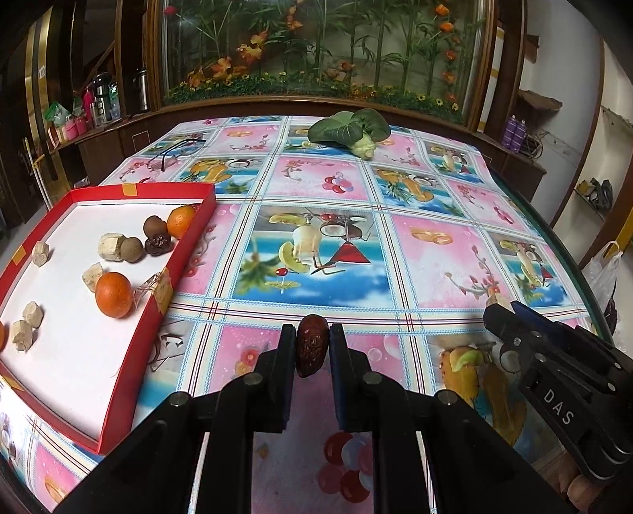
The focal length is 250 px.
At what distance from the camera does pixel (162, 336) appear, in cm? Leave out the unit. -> 14.1
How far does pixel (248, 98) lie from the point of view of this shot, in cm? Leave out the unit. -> 99.0
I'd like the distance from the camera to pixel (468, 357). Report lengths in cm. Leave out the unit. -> 14.8
